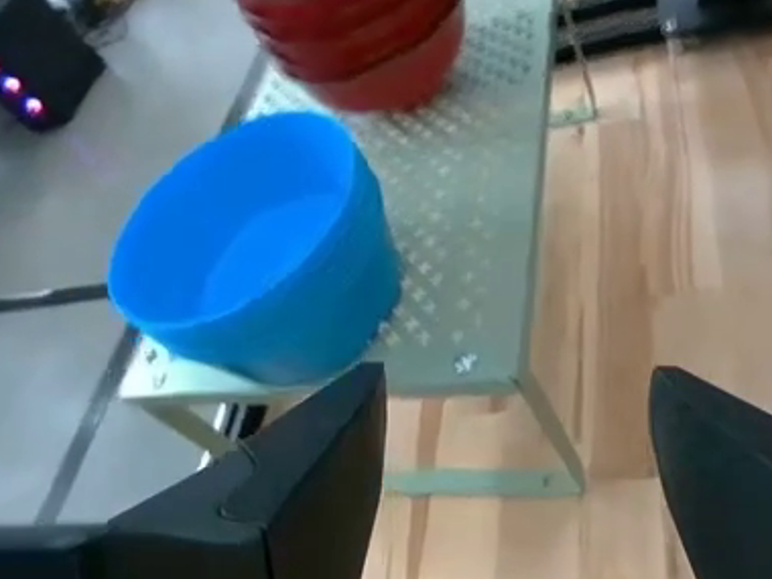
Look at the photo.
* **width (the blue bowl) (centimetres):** 12.8
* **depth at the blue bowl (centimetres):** 33.6
